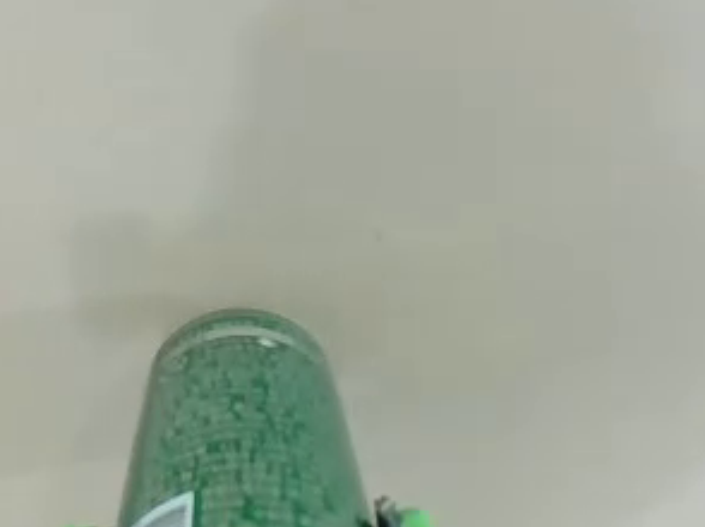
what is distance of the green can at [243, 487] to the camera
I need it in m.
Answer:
Around 0.130 m.
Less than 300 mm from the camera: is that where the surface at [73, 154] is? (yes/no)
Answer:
yes
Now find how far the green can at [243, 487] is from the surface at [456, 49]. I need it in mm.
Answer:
Roughly 148 mm in a straight line.
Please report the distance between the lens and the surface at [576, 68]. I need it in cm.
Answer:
The depth is 24.0 cm.
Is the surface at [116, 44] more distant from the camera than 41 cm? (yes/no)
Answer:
no
